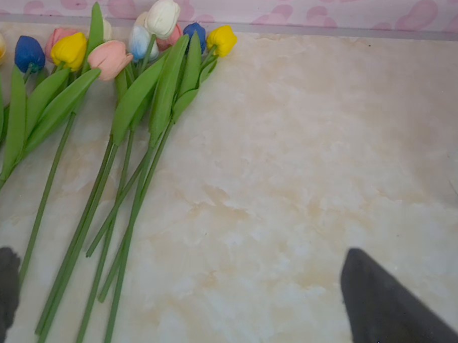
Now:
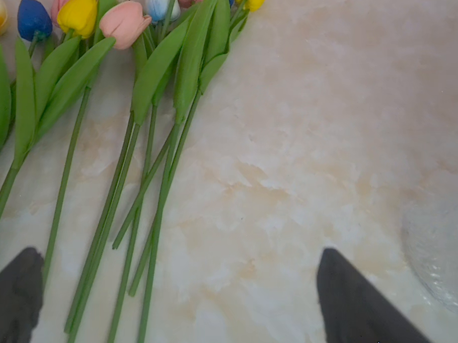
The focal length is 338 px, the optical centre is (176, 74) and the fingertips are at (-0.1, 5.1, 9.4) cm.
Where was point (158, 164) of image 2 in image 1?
[132, 183]
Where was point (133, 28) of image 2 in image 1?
[116, 63]
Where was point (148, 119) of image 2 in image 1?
[125, 143]
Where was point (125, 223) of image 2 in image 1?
[98, 234]
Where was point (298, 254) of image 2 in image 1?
[255, 267]
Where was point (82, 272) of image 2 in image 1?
[56, 278]
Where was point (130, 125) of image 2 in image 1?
[109, 147]
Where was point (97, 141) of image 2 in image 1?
[78, 161]
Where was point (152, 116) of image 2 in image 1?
[129, 141]
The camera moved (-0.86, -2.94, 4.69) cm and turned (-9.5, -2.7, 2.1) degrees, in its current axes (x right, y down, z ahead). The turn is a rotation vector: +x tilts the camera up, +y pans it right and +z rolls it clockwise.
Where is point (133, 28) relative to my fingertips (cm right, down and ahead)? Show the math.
Same point in image 1: (116, 63)
Lens distortion: small, but non-square pixels can throw off triangulation
Depth by eye ≈ 30.8 cm
Right of the camera ≈ -3.9 cm
Down from the camera ≈ -3.9 cm
Offset = (right, down, depth) − fingertips = (-3.9, -3.9, 30.8) − (-0.1, 5.1, 9.4) = (-3.8, -9.0, 21.4) cm
Between the fingers? no
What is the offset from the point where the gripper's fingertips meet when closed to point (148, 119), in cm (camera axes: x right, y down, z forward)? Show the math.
Same point in image 1: (125, 143)
Lens distortion: small
Without the rotation = (125, 143) rotated by (9.5, 2.7, -2.1) degrees = (144, 87)
Disparity in y = 87 − 119 = -32 px
Pixels from centre = 87 − 74 = 13 px
Depth = (focal length × move down − pixels from centre × move ahead) ÷ disparity = (338 × (-2.94) − 13 × 4.69) ÷ (-32) = (-993.72 − 60.97) ÷ (-32) = -1054.69 ÷ (-32) = 33.0 cm
Right of the camera ≈ -2.7 cm
Down from the camera ≈ 4.1 cm
Offset = (right, down, depth) − fingertips = (-2.7, 4.1, 33.0) − (-0.1, 5.1, 9.4) = (-2.6, -1.0, 23.6) cm
Between the fingers? no
